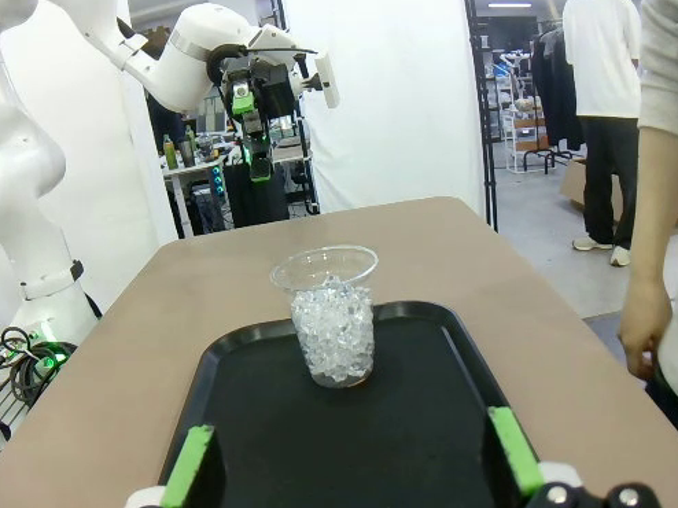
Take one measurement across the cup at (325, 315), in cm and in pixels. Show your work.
True size ≈ 12.7 cm
Opposite edges: (325, 247), (325, 386)
Apparent size = 386 - 247 = 139 px
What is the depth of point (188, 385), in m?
0.478
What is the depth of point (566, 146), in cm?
441.0
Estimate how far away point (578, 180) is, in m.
3.180
